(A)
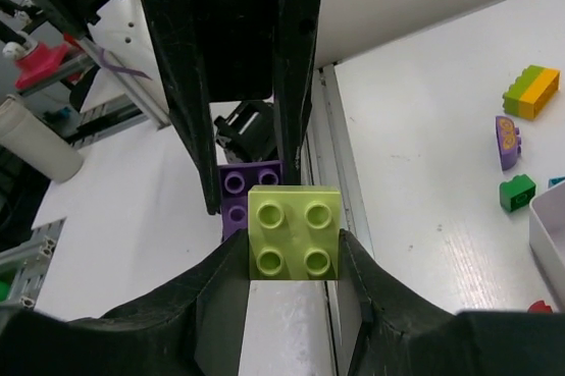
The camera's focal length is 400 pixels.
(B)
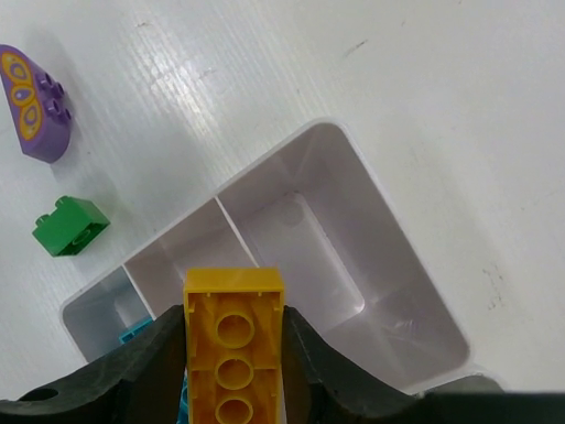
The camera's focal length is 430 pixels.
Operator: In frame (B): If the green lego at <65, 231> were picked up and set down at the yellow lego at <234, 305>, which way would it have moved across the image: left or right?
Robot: right
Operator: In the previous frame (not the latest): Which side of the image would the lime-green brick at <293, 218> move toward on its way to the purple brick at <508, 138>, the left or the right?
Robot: right
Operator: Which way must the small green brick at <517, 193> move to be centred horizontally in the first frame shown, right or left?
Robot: left
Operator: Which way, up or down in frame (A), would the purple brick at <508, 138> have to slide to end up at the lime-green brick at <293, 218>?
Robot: down
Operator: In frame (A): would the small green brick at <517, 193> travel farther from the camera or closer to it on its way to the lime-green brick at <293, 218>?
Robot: closer
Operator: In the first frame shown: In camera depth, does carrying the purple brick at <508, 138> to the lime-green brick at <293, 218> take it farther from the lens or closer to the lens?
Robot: closer
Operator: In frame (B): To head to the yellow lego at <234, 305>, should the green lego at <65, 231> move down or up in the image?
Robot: down
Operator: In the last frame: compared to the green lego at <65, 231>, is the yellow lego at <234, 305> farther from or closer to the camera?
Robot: closer
